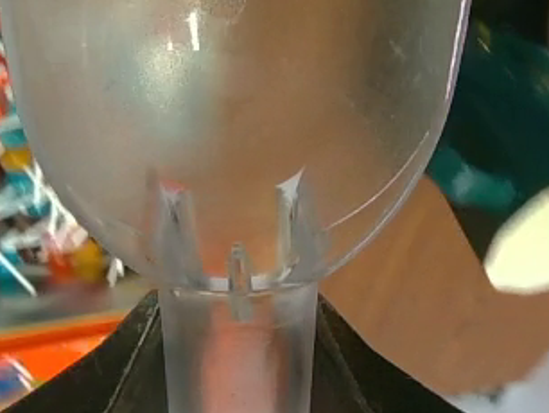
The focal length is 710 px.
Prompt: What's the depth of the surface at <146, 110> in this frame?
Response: The surface at <146, 110> has a depth from the camera of 9.6 cm.

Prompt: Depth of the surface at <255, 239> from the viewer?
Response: The camera's distance to the surface at <255, 239> comes out to 10.4 cm.

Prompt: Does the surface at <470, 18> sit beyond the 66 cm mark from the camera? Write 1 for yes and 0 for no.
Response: 0

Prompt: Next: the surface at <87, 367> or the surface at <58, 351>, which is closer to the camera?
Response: Checking the surface at <87, 367> against the surface at <58, 351>, the one with less depth is the surface at <87, 367>.

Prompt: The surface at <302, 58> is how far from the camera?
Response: Judging by eye, the surface at <302, 58> is 9.6 cm from the camera.

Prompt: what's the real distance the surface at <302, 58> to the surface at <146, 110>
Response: The 3D distance between the surface at <302, 58> and the surface at <146, 110> comes to 2.2 cm.

